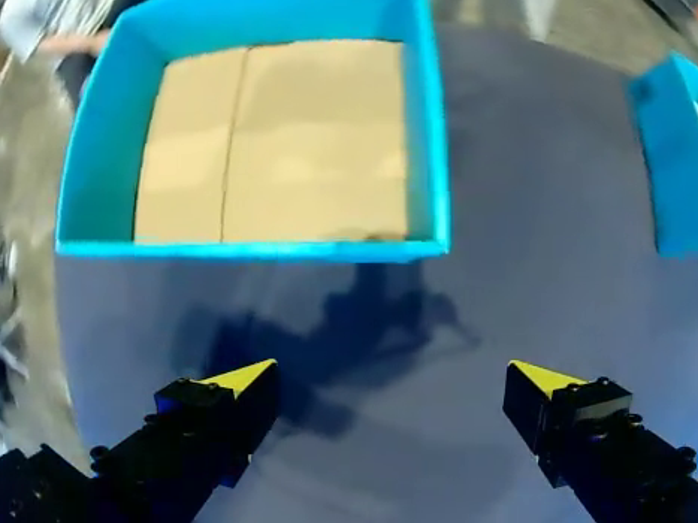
How much distance separates the camera from the surface at (546, 114)?
[1] 697 mm [2] 335 mm
Answer: [2] 335 mm
From the camera's point of view, is the surface at (467, 88) or the surface at (441, 127) farther away?
[1] the surface at (467, 88) [2] the surface at (441, 127)
Answer: [1] the surface at (467, 88)
What's the camera depth reading for the surface at (260, 175)?
[1] 346 mm [2] 749 mm
Answer: [1] 346 mm
Let me know whether the surface at (467, 342) is farther from the camera than 100 mm.
[1] No [2] Yes
Answer: [2] Yes
Distance of the surface at (192, 69) from the lens?
[1] 67 mm [2] 350 mm [3] 202 mm [4] 116 mm
Answer: [2] 350 mm
Can you tell how far the surface at (443, 339) is from the camera?
[1] 336 mm [2] 732 mm
Answer: [1] 336 mm
